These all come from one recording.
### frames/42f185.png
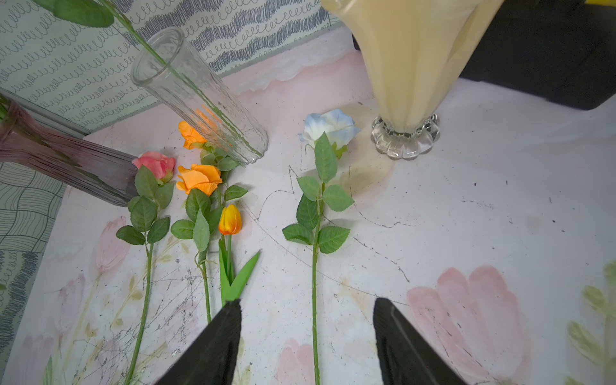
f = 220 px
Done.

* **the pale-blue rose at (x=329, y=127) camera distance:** 292 mm
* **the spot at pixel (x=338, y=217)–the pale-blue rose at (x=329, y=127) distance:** 119 mm
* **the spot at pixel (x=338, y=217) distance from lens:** 314 mm
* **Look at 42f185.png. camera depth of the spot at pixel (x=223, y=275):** 324 mm
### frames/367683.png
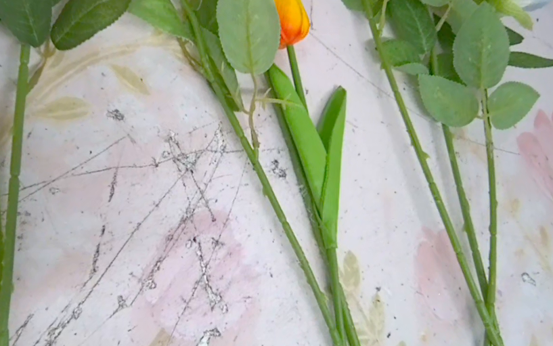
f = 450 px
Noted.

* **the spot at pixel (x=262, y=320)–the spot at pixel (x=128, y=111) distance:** 140 mm
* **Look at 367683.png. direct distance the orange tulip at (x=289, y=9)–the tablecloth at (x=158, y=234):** 157 mm
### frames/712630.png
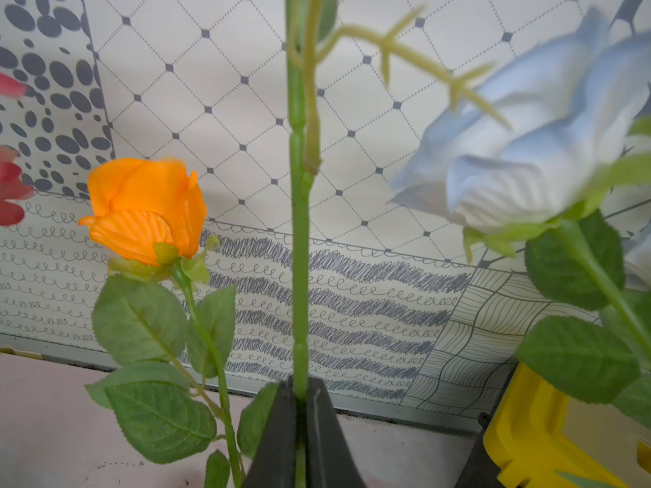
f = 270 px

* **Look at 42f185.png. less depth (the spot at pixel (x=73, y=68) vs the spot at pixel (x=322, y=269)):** The spot at pixel (x=322, y=269)
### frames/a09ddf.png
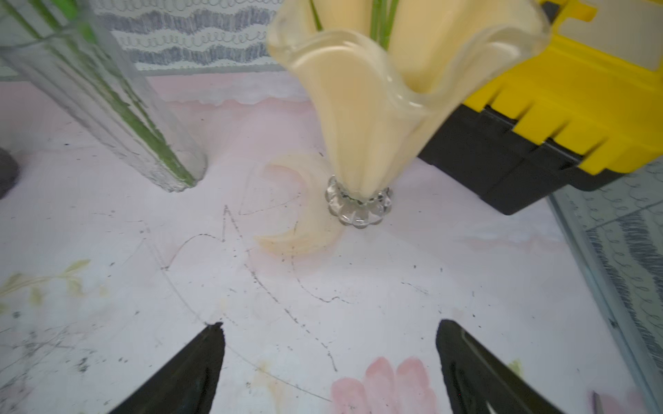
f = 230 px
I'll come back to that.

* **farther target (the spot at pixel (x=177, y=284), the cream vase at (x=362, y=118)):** The spot at pixel (x=177, y=284)
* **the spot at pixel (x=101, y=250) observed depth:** 299 mm
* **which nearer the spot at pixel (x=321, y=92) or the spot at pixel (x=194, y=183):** The spot at pixel (x=321, y=92)
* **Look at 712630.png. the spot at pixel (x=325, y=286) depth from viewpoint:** 351 mm
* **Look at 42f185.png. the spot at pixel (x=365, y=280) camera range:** 275 mm
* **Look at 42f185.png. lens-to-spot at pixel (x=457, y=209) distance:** 267 mm
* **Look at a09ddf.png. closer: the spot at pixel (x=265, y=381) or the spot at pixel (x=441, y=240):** The spot at pixel (x=265, y=381)
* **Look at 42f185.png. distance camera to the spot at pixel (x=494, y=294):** 230 mm
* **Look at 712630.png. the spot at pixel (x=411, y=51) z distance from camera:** 228 mm
